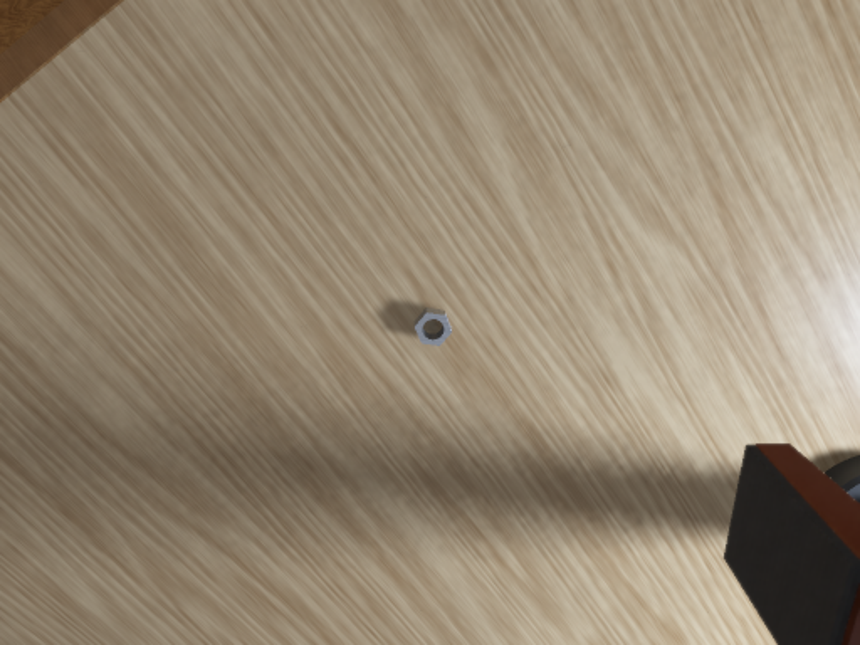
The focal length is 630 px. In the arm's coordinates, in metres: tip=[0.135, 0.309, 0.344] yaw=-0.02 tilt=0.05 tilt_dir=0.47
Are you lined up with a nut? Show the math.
Nut: at (435, 336)
Spot straight below the gripper: (392, 198)
Error right in the picture ≈ 0.024 m
Error up in the picture ≈ -0.081 m
Picture right, in the arm's axes = (cos(yaw), sin(yaw)) = (cos(-0.02), sin(-0.02)) = (1.000, -0.020)
Picture up, in the arm's axes = (-sin(yaw), cos(yaw)) = (0.020, 1.000)
Move = error right × picture right + error up × picture up = 0.024 × (1.000, -0.020) + (-0.081) × (0.020, 1.000) = (0.022, -0.081) m
Goal = tip + move = (0.135, 0.309) + (0.022, -0.081) = (0.157, 0.228) m
Length of the move = √(0.022² + (-0.081)²) = 0.084 m
Lined up (within 0.02 m)? 0.084 ≥ 0.02, so no
